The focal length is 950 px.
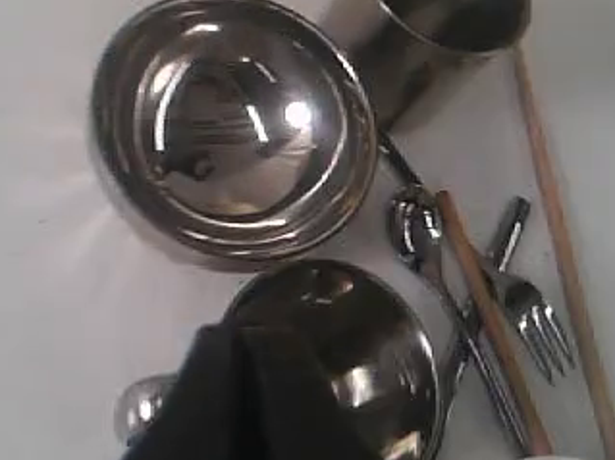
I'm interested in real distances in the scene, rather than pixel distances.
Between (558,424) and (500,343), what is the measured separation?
42mm

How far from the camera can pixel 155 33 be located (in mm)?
370

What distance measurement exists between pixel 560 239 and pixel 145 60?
231 mm

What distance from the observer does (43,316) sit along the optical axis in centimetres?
38.0

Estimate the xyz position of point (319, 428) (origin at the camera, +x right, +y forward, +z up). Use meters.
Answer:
(0.001, 0.093, -0.019)

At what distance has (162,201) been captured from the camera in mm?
349

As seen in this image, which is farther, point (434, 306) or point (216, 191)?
point (434, 306)

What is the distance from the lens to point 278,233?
35.9 cm

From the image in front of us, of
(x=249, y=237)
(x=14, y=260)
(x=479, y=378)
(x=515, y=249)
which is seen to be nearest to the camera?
(x=249, y=237)

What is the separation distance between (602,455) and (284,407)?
376 mm

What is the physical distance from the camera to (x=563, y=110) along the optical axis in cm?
53.1

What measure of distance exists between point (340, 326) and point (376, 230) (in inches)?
3.61

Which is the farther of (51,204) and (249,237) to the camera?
(51,204)

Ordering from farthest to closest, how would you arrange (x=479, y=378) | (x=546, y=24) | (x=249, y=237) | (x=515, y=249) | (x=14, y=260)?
(x=546, y=24) > (x=515, y=249) > (x=479, y=378) > (x=14, y=260) > (x=249, y=237)

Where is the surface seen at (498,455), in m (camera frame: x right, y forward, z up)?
(0.080, 0.423, -0.095)

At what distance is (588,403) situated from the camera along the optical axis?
0.448 metres

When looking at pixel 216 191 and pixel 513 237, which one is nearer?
pixel 216 191

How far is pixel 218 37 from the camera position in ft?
1.247

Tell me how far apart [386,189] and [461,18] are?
0.093 m

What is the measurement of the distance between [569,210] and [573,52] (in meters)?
0.110

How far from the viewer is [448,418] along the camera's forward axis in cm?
42.2

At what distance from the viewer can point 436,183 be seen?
1.565ft

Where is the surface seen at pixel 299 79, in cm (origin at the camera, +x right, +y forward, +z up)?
(-0.3, 38.3, 6.1)
